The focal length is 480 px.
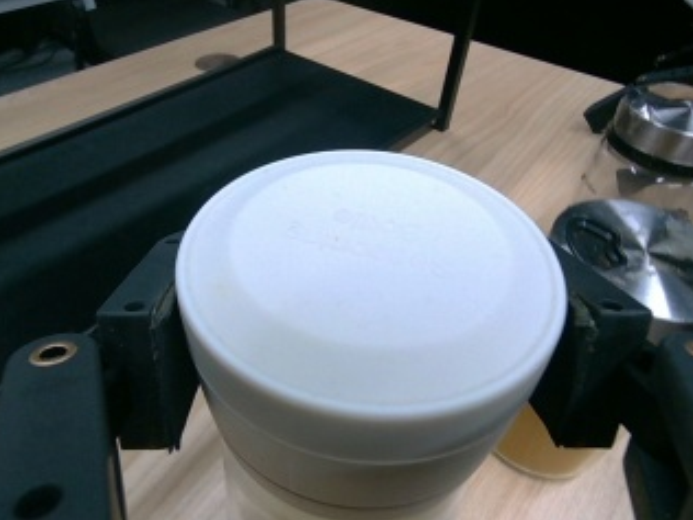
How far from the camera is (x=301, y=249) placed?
0.082 meters

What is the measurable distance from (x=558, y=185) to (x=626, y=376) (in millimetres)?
354

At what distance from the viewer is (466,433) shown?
0.067m

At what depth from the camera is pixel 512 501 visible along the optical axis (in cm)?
23.2

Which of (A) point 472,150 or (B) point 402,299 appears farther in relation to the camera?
(A) point 472,150

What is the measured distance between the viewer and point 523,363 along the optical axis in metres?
0.070

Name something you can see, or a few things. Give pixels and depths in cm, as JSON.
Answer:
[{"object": "white-lidded jar", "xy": [371, 314], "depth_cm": 7.3}, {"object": "metal lid", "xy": [687, 128], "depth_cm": 27.6}]

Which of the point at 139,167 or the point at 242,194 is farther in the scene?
the point at 139,167

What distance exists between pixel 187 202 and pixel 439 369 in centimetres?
30.8

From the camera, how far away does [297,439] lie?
67 mm

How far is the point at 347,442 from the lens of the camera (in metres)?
0.065

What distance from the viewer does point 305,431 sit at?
0.065m

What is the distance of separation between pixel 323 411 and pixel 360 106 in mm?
431

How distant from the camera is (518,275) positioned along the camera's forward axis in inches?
3.20

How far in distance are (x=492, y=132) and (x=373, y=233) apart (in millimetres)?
410

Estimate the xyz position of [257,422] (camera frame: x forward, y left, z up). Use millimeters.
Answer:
(69, 13, -24)

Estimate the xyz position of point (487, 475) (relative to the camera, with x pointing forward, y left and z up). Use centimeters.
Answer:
(23.9, -6.9, -10.6)

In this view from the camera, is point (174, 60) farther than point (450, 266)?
Yes
